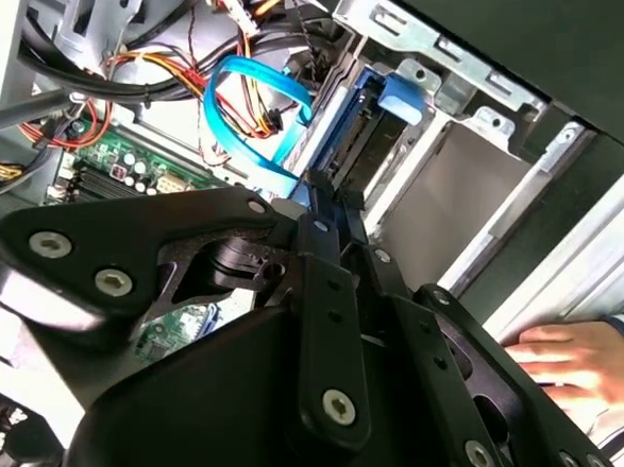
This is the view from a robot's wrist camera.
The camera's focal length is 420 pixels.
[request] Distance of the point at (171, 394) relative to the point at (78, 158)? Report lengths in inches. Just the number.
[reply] 12.3
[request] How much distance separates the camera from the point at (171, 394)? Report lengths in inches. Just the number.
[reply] 2.5
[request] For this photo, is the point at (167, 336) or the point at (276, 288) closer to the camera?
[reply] point at (276, 288)
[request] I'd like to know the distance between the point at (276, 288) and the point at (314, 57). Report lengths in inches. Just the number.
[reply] 8.3
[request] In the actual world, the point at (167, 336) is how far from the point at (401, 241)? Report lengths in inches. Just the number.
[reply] 9.4
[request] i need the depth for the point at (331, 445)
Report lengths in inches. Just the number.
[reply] 2.3
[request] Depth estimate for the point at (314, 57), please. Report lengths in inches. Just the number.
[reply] 10.8
